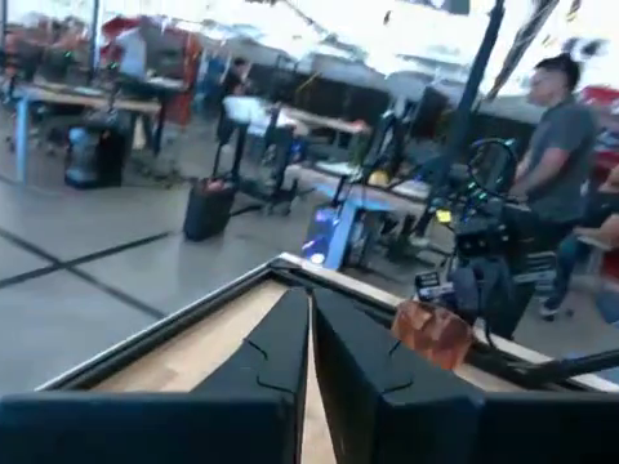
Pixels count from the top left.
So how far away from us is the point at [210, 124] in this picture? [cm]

440.2 cm

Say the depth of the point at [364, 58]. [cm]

387.3 cm

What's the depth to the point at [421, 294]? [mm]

633 mm

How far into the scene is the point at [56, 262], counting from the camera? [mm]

2289 mm

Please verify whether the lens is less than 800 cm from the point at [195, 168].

yes

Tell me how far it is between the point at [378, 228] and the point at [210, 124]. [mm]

2450 mm

